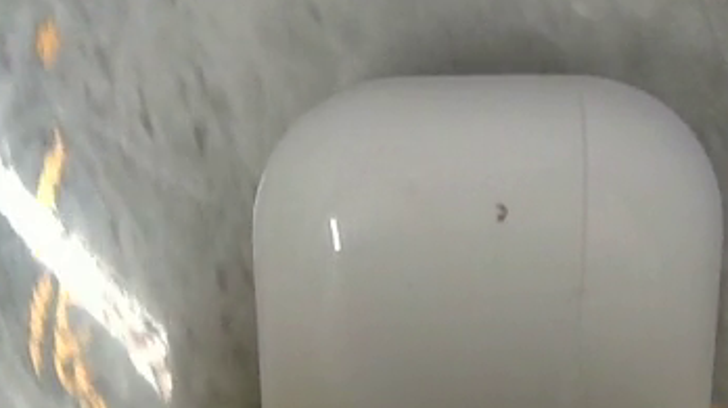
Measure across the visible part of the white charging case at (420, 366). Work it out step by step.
Real size ~ 4.2 cm
Edge pixels: (260, 366), (710, 366)
Size in pixels = 710 - 260 = 450 px
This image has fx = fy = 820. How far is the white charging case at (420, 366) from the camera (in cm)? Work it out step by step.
Depth = focal length * real size / size in pixels = 820 * 4.2 / 450 = 7.7 cm
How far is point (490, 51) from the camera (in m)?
0.092
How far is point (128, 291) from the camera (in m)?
0.094
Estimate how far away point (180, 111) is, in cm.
9.1
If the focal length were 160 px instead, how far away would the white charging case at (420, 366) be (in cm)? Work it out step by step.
Depth = focal length * real size / size in pixels = 160 * 4.2 / 450 = 1.5 cm
